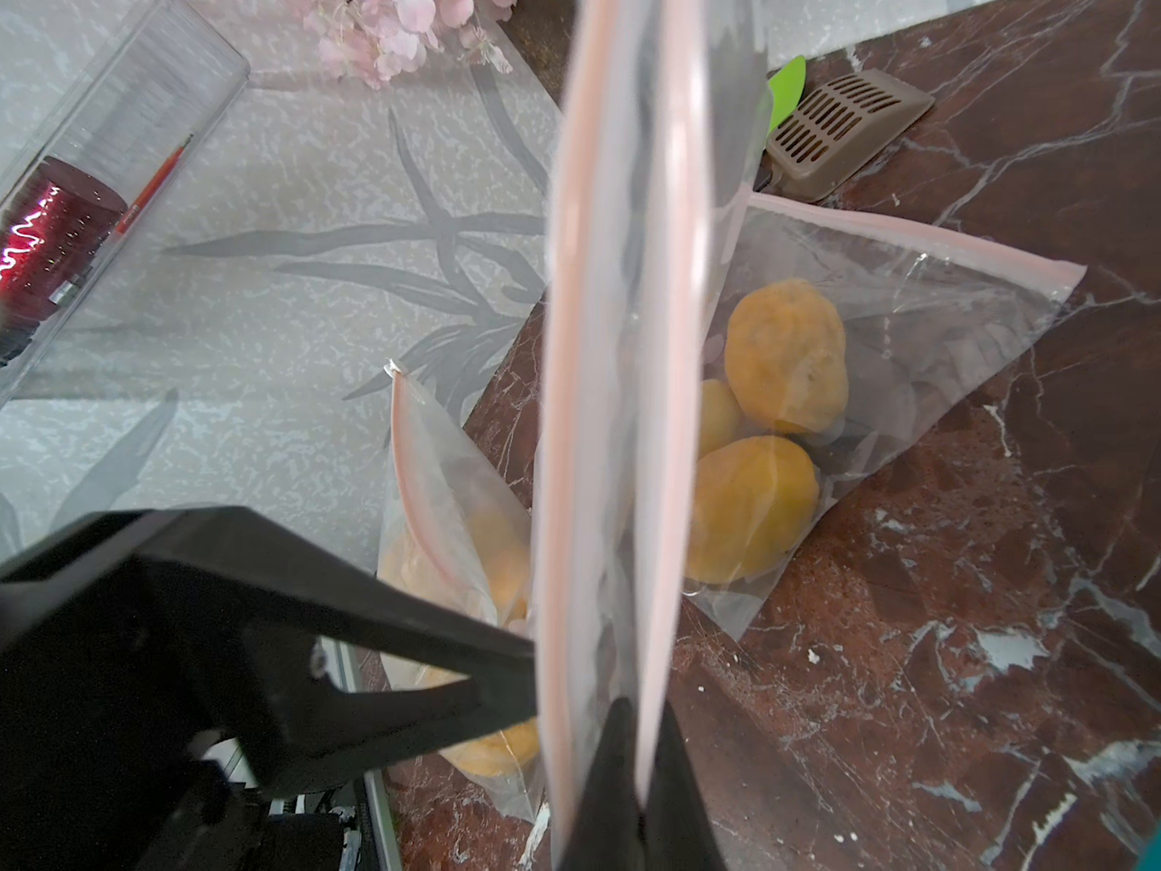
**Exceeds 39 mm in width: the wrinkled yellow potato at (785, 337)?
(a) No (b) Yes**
b

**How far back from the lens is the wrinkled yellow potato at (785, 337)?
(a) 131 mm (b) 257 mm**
b

